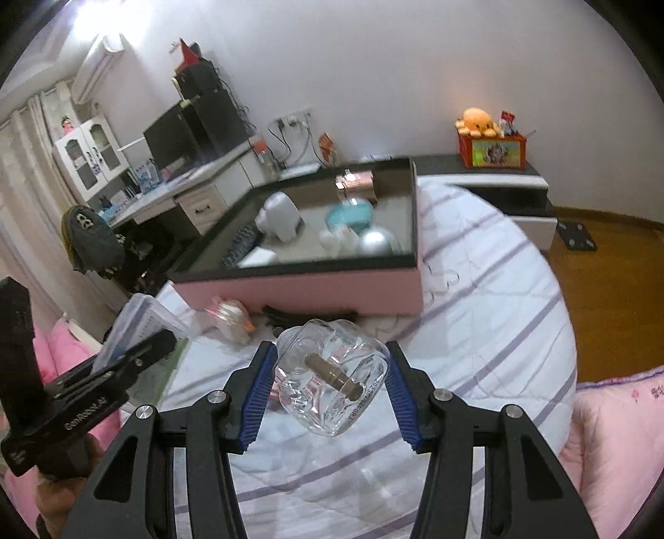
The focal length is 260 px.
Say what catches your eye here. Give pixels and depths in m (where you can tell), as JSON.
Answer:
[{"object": "silver ball", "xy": [376, 243], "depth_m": 0.207}, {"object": "black hair clip", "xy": [299, 319]}, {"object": "clear glass bottle", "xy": [332, 377]}]

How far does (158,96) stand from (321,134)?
1291 millimetres

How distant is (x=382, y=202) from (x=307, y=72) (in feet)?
3.901

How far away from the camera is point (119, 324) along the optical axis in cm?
14.9

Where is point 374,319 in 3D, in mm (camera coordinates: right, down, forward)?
(41, 31, 220)

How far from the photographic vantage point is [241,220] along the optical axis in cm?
40.0

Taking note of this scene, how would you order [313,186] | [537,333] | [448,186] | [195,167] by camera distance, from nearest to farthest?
[537,333], [448,186], [313,186], [195,167]

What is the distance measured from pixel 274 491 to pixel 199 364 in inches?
6.31

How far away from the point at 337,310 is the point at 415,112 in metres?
1.287

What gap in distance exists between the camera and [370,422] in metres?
0.159

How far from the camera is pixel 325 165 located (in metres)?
1.390

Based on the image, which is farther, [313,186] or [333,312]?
[313,186]

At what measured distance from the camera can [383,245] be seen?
205 mm

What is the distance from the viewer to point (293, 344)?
11.2cm

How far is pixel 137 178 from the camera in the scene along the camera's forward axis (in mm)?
1737

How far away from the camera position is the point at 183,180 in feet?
3.704

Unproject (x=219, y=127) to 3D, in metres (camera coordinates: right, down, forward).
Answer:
(-0.570, -0.833, 1.084)

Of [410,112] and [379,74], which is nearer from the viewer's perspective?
[379,74]
